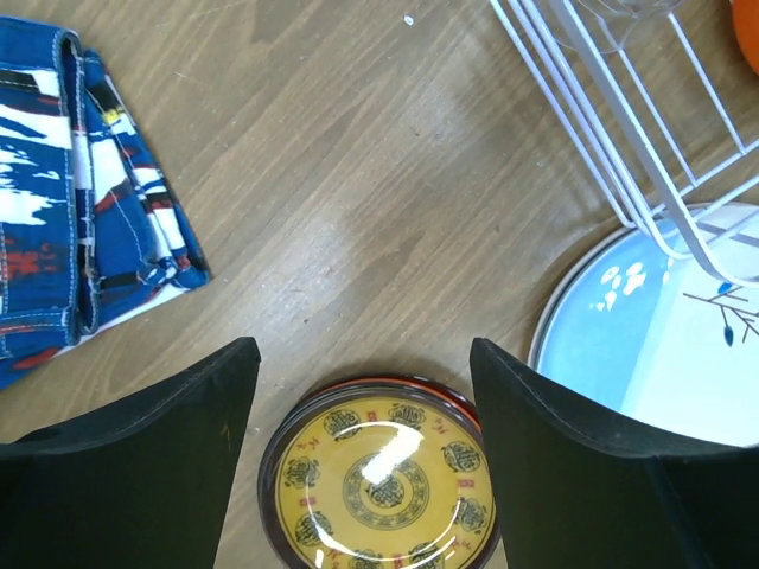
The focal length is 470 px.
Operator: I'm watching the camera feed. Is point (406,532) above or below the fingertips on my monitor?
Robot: below
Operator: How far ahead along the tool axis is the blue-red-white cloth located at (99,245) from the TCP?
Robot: about 12.5 cm
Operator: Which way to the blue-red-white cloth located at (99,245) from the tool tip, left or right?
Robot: left
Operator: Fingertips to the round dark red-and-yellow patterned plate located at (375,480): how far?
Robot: about 17.9 cm
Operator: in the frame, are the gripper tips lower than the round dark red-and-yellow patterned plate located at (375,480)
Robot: no
